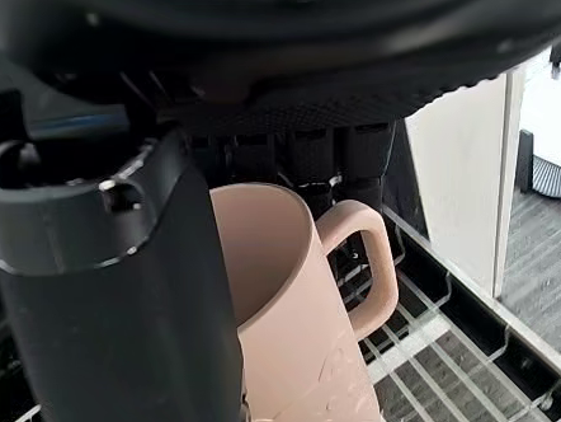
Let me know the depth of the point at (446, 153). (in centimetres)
30.2
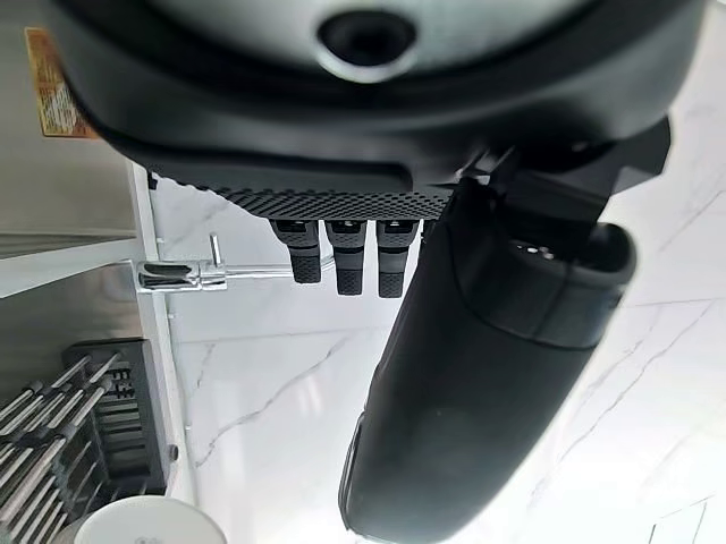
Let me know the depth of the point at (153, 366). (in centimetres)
45.1
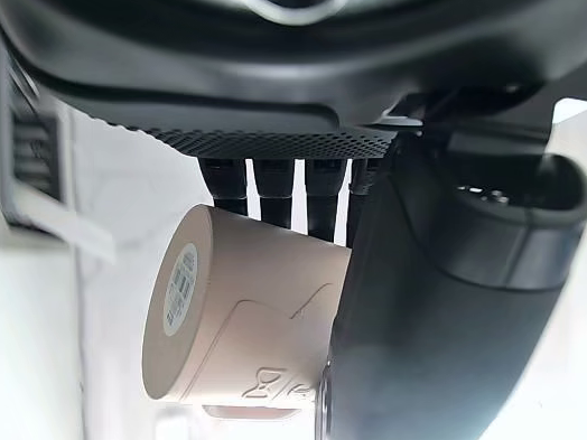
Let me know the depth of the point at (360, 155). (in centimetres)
9.9
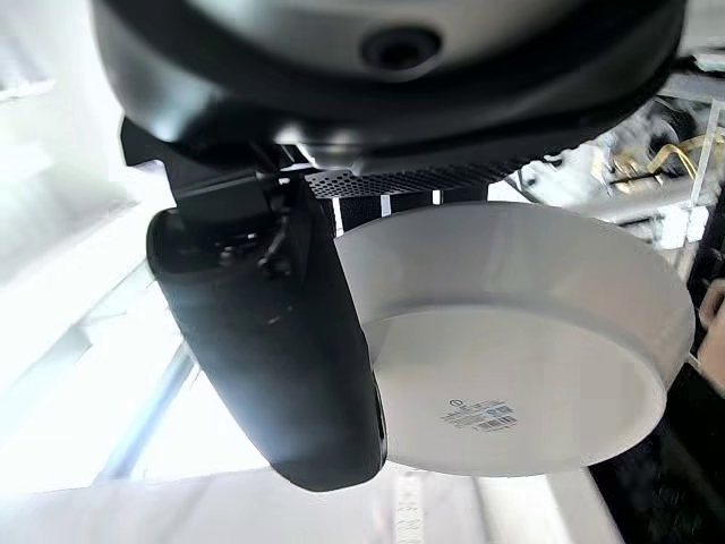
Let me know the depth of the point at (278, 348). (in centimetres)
6.1
